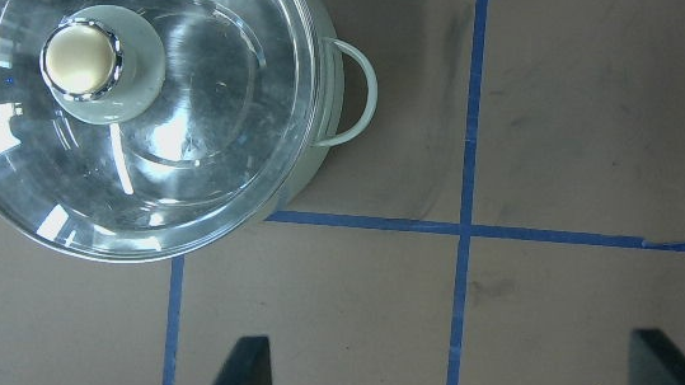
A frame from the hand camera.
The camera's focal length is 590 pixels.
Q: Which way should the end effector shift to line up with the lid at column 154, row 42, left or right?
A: left
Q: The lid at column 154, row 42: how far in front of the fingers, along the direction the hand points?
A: approximately 7.4 in
